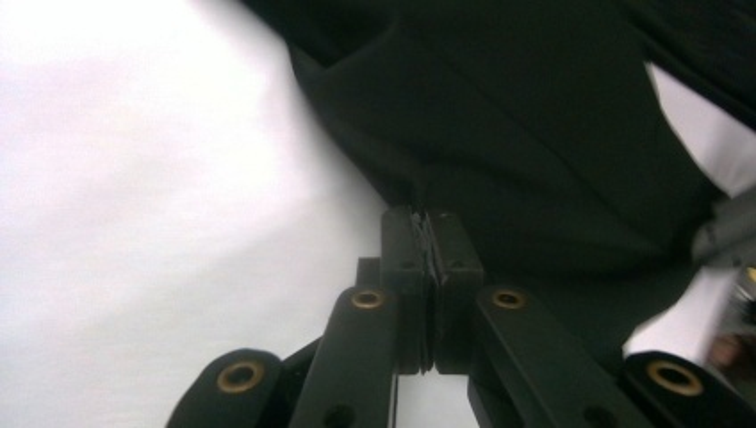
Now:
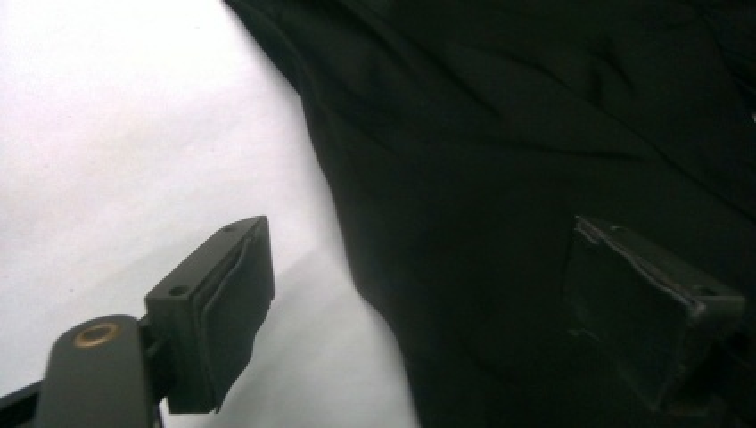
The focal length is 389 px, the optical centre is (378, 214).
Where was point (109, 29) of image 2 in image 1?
out of view
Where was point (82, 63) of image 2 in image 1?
out of view
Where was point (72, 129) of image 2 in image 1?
out of view
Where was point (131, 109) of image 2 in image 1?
out of view
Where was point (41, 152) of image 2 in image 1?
out of view
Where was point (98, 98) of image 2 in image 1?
out of view
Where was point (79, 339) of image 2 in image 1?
on the gripper
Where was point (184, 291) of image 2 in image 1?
on the gripper
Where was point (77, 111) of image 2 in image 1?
out of view
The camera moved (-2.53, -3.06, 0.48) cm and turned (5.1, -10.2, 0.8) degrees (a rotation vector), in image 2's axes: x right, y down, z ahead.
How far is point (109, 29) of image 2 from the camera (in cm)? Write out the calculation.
Match in image 1: out of view, so can't triangulate
Estimated depth: about 15.1 cm
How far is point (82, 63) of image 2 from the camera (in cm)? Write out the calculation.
Match in image 1: out of view, so can't triangulate
Estimated depth: about 14.3 cm
